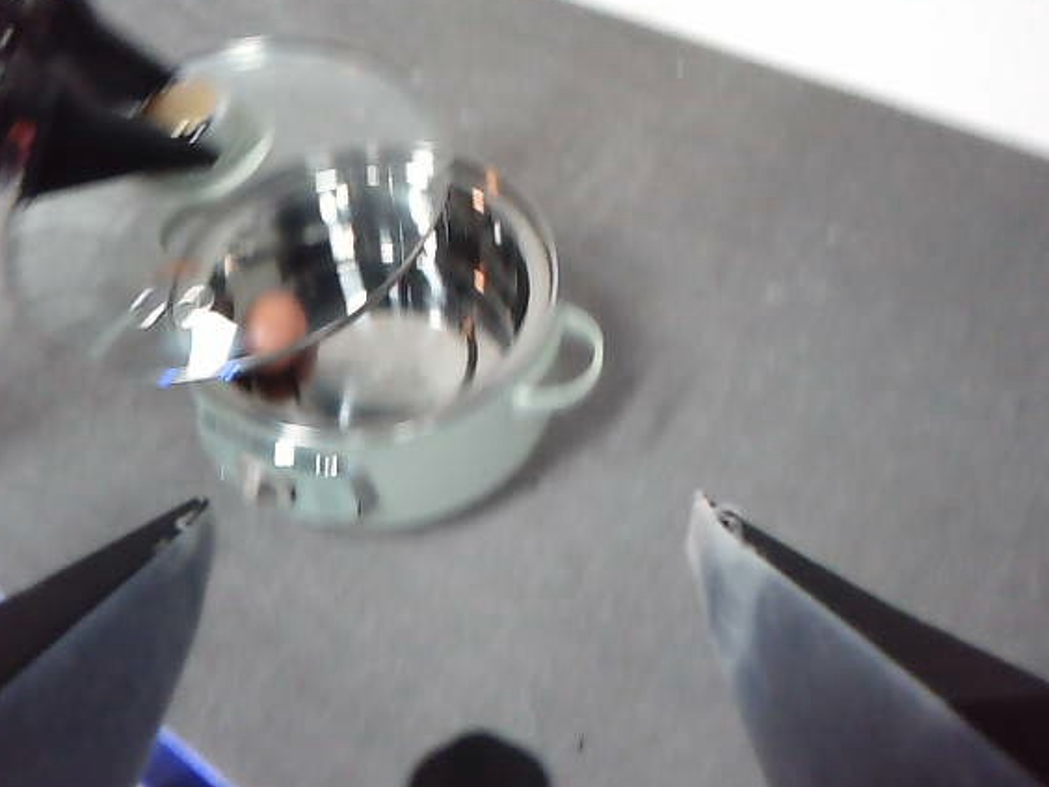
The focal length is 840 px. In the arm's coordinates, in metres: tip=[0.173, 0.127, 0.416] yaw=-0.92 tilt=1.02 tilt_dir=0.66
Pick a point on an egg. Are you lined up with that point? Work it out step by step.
Egg: at (278, 322)
Spot straight below the gripper: below the picture
Gap right in the picture ≈ -0.126 m
Gap up in the picture ≈ 0.292 m
Picture right, in the arm's axes = (cos(yaw), sin(yaw)) = (cos(-0.92), sin(-0.92)) = (0.606, -0.796)
Picture up, in the arm's axes = (-sin(yaw), cos(yaw)) = (0.796, 0.606)
Move = gap right · picture right + gap up · picture up = -0.126 · (0.606, -0.796) + 0.292 · (0.796, 0.606) = (0.156, 0.277) m
Goal = tip + move = (0.173, 0.127) + (0.156, 0.277) = (0.329, 0.404) m
Length of the move = √(0.156² + 0.277²) = 0.318 m
Lined up (within 0.02 m)? 0.318 ≥ 0.02, so no
